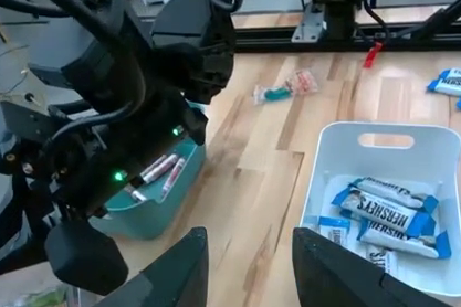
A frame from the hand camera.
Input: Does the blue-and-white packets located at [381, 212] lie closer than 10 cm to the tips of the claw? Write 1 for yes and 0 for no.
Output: 0
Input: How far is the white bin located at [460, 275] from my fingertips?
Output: About 27.1 cm.
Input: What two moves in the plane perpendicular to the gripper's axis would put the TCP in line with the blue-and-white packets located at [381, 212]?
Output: Right by 16.2 cm, then down by 10.6 cm.
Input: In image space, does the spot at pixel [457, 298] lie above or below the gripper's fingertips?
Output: Below.
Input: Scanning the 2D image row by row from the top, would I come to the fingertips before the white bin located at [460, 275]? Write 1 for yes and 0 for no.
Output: 1.
